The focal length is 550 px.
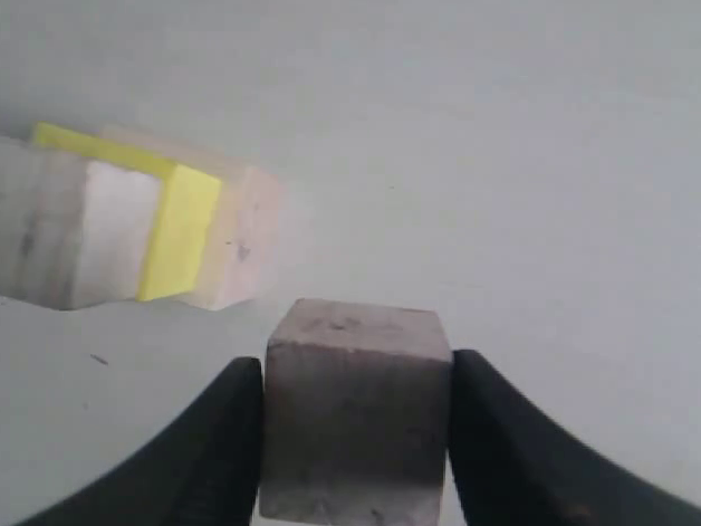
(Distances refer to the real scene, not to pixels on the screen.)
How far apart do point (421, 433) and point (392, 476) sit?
13 mm

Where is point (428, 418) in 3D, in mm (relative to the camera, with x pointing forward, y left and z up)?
(107, -15, -30)

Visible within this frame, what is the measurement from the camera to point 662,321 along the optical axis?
338mm

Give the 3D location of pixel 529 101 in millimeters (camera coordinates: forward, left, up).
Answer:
(339, -111, 100)

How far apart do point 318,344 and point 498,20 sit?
30.1 cm

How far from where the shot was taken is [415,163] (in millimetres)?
346

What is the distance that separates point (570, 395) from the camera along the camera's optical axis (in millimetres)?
344

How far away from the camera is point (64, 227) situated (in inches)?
6.79

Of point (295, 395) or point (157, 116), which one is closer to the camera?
point (295, 395)

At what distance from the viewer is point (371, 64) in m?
0.346

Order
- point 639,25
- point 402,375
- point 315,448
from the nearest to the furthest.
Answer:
point 315,448
point 402,375
point 639,25

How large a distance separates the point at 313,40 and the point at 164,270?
0.192 metres

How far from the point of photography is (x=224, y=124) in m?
0.356

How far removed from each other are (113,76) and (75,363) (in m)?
0.193

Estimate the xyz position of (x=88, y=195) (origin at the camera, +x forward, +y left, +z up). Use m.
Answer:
(0.172, 0.082, 0.021)

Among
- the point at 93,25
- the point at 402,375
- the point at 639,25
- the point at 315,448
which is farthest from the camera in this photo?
the point at 93,25

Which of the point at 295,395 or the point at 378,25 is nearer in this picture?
the point at 295,395

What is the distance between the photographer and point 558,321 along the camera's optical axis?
34.3 centimetres

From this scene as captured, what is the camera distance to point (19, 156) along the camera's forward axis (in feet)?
0.566

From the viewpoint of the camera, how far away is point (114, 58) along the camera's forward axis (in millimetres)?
360

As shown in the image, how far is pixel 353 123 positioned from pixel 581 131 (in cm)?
14.0

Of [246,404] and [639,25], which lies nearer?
[246,404]

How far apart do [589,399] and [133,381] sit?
29.1 centimetres
